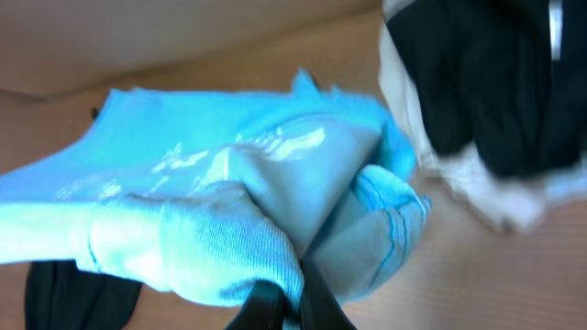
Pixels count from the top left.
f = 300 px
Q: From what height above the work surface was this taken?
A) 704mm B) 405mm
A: B
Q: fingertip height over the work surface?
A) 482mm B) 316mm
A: B
